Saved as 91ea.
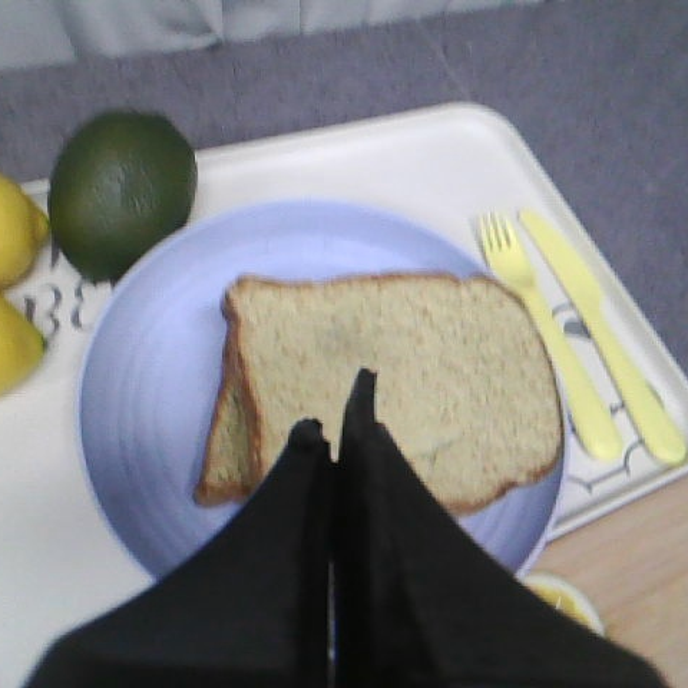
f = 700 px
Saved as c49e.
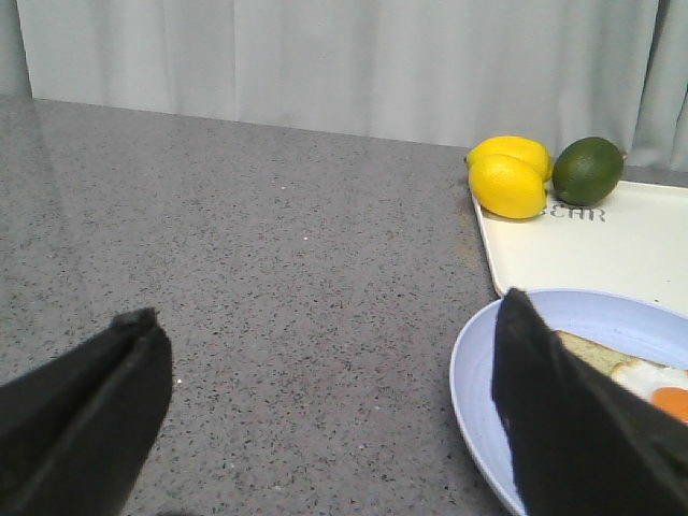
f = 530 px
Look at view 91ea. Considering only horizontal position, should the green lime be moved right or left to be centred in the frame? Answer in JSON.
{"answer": "right"}
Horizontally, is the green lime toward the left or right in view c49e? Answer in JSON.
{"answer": "right"}
